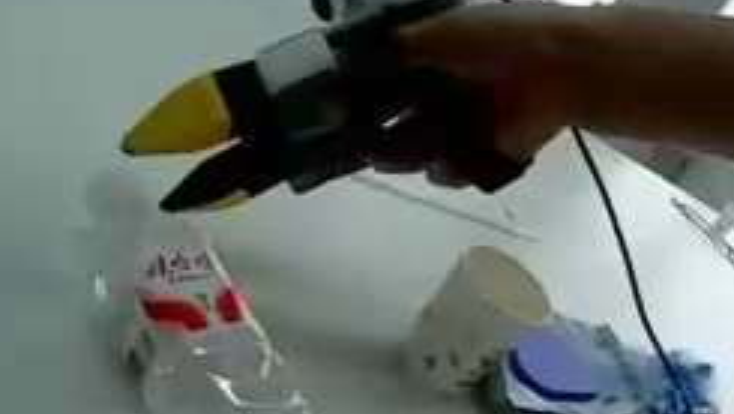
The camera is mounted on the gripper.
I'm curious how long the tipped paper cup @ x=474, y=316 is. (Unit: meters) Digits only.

0.095

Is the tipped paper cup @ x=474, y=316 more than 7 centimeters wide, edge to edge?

No

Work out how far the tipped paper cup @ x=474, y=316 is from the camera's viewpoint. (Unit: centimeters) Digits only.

35.3

